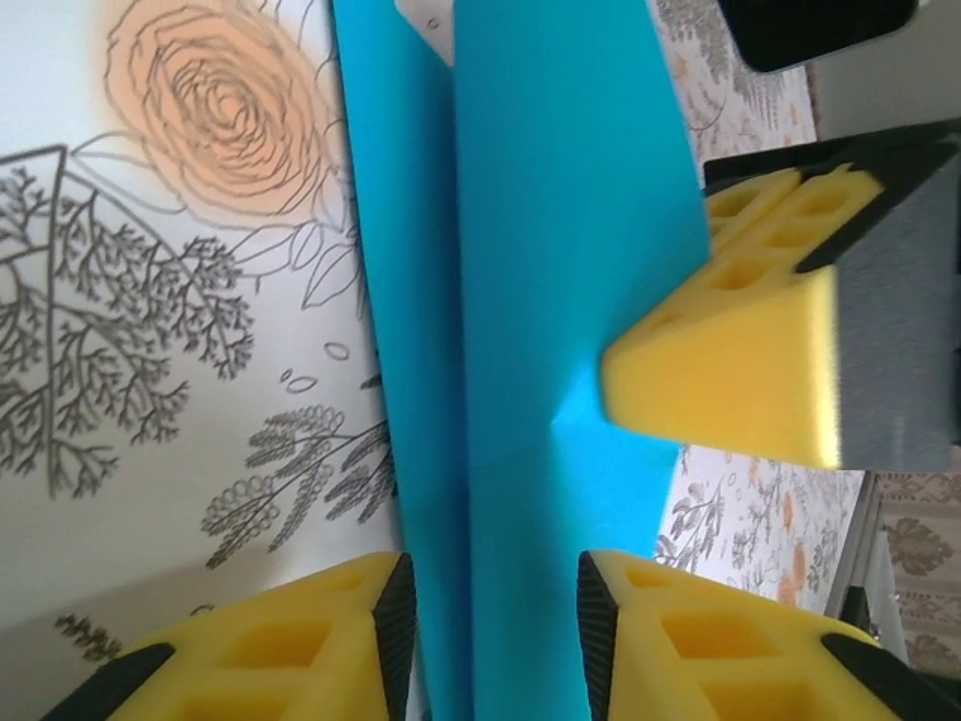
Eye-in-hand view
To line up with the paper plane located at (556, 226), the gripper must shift right.
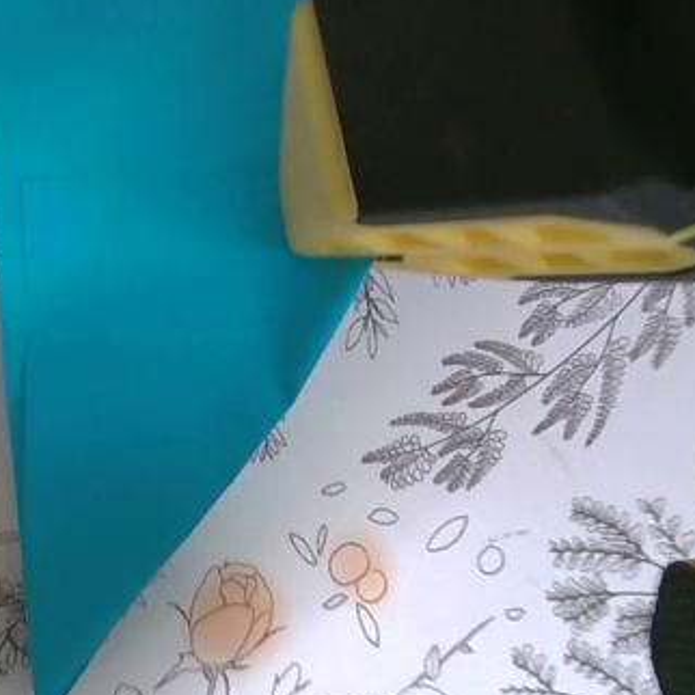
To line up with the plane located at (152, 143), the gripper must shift left.
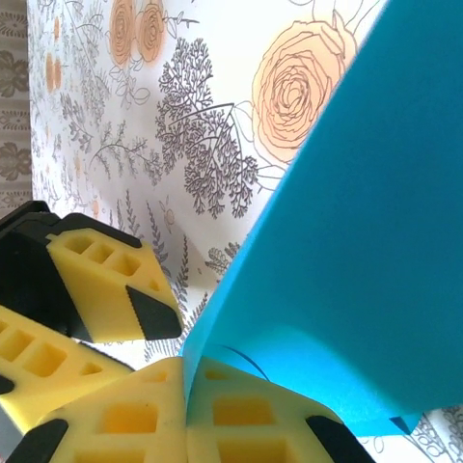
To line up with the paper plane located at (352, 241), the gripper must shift right.
